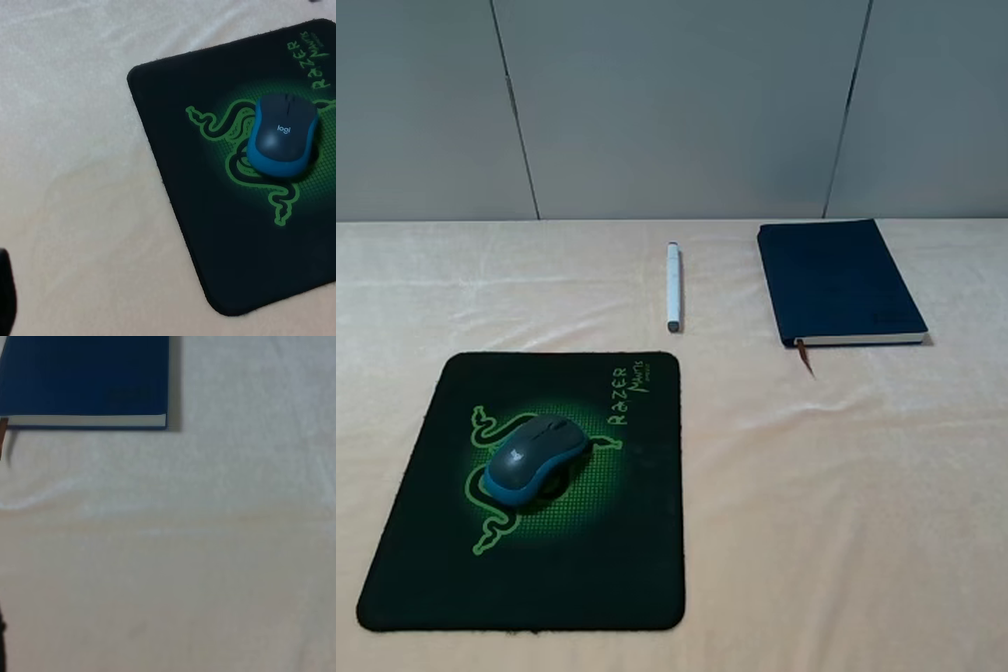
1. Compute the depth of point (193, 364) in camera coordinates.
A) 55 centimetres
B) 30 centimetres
A) 55 centimetres
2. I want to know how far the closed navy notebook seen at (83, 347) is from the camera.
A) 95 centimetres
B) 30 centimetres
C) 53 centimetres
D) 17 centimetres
C) 53 centimetres
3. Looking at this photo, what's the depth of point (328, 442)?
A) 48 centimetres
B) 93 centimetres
A) 48 centimetres
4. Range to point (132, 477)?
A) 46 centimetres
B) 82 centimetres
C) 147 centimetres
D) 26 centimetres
A) 46 centimetres
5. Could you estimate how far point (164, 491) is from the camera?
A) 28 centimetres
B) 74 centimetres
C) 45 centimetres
C) 45 centimetres
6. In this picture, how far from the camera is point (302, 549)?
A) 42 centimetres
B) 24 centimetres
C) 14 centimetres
A) 42 centimetres
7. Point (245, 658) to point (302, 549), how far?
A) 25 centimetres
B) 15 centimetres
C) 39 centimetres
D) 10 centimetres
D) 10 centimetres
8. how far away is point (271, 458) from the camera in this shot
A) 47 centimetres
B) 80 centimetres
A) 47 centimetres
